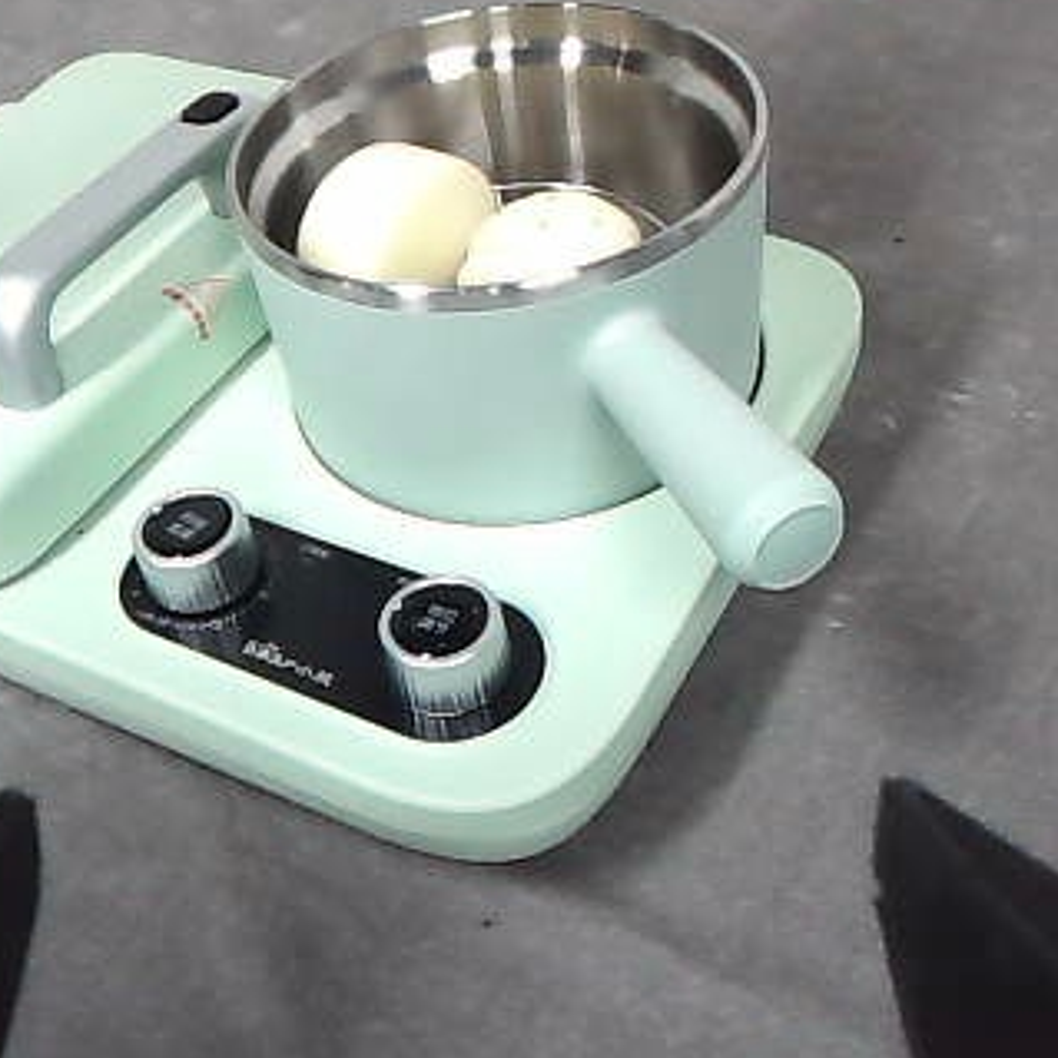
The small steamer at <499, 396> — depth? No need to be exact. The depth is 40 centimeters.
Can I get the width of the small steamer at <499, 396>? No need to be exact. Maybe 14 centimeters.
